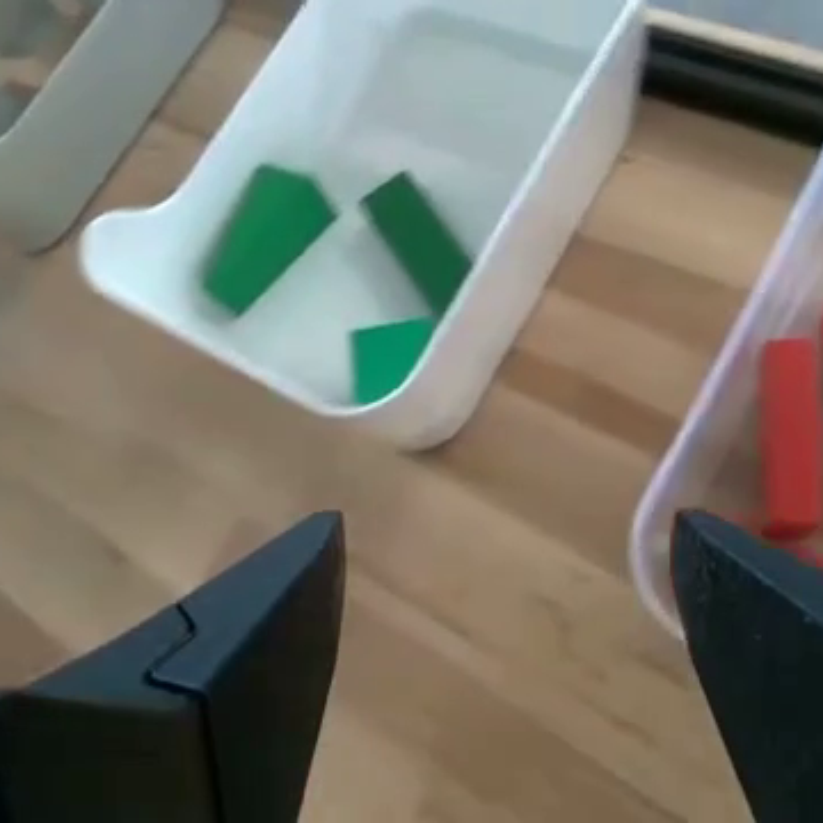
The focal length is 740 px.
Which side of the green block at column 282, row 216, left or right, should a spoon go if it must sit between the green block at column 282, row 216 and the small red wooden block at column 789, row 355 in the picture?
right
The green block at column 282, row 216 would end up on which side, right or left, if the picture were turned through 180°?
right
